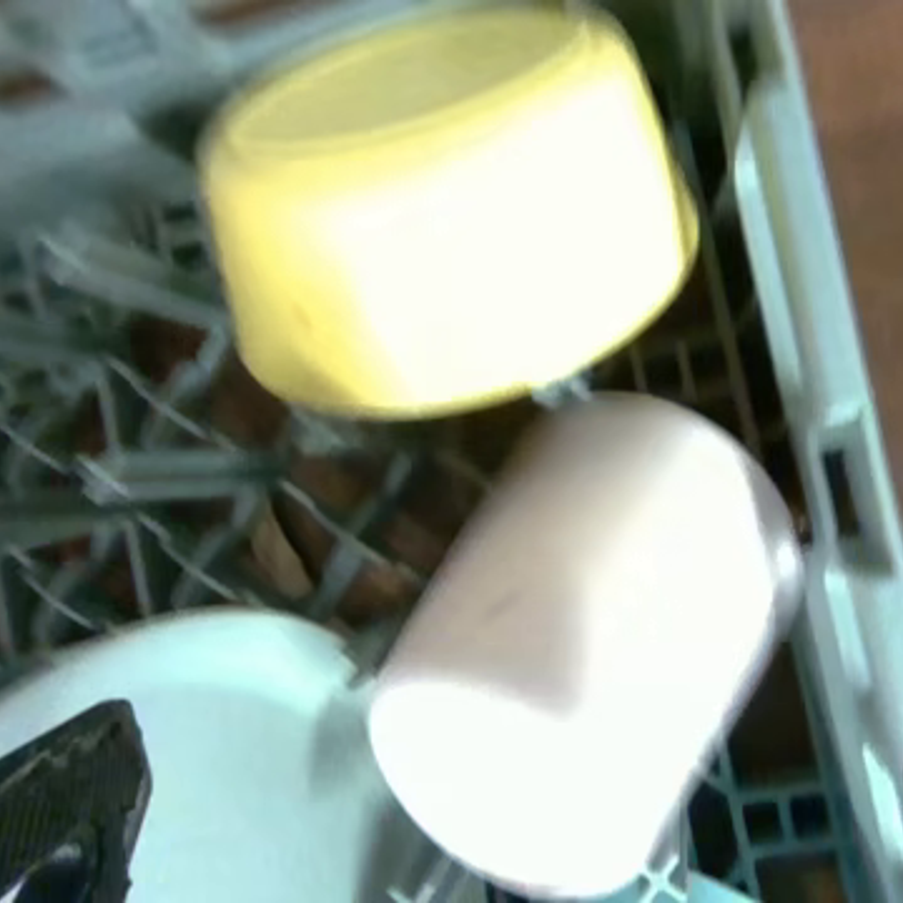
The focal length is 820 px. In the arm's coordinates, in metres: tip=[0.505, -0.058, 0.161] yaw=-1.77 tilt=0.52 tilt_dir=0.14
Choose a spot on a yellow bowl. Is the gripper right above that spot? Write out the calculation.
Yellow bowl: pixel (445, 204)
Spot straight below the gripper: (578, 661)
Offset right in the picture ≈ -0.024 m
Offset up in the picture ≈ 0.080 m
Picture right, in the arm's axes = (cos(yaw), sin(yaw)) = (cos(-1.77), sin(-1.77)) = (-0.198, -0.980)
Picture up, in the arm's axes = (-sin(yaw), cos(yaw)) = (0.980, -0.198)
Move = offset right · picture right + offset up · picture up = -0.024 · (-0.198, -0.980) + 0.080 · (0.980, -0.198) = (0.083, 0.008) m
Goal = tip + move = (0.505, -0.058) + (0.083, 0.008) = (0.588, -0.050) m
Length of the move = √(0.083² + 0.008²) = 0.083 m
Lined up (within 0.02 m)? 0.083 ≥ 0.02, so no
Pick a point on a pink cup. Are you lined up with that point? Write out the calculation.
Pink cup: pixel (583, 625)
Spot straight below the gripper: (578, 661)
Offset right in the picture ≈ 0.001 m
Offset up in the picture ≈ 0.005 m
Picture right, in the arm's axes = (cos(yaw), sin(yaw)) = (cos(-1.77), sin(-1.77)) = (-0.198, -0.980)
Picture up, in the arm's axes = (-sin(yaw), cos(yaw)) = (0.980, -0.198)
Move = offset right · picture right + offset up · picture up = 0.001 · (-0.198, -0.980) + 0.005 · (0.980, -0.198) = (0.005, -0.002) m
Goal = tip + move = (0.505, -0.058) + (0.005, -0.002) = (0.510, -0.060) m
Length of the move = √(0.005² + (-0.002)²) = 0.005 m
Lined up (within 0.02 m)? 0.005 < 0.02, so yes
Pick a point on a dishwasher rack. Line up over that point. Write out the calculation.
Dishwasher rack: pixel (808, 377)
Spot straight below the gripper: (578, 661)
Offset right in the picture ≈ 0.041 m
Offset up in the picture ≈ 0.050 m
Picture right, in the arm's axes = (cos(yaw), sin(yaw)) = (cos(-1.77), sin(-1.77)) = (-0.198, -0.980)
Picture up, in the arm's axes = (-sin(yaw), cos(yaw)) = (0.980, -0.198)
Move = offset right · picture right + offset up · picture up = 0.041 · (-0.198, -0.980) + 0.050 · (0.980, -0.198) = (0.041, -0.050) m
Goal = tip + move = (0.505, -0.058) + (0.041, -0.050) = (0.546, -0.108) m
Length of the move = √(0.041² + (-0.050)²) = 0.065 m
Lined up before moving (within 0.02 m)? 0.065 ≥ 0.02, so no
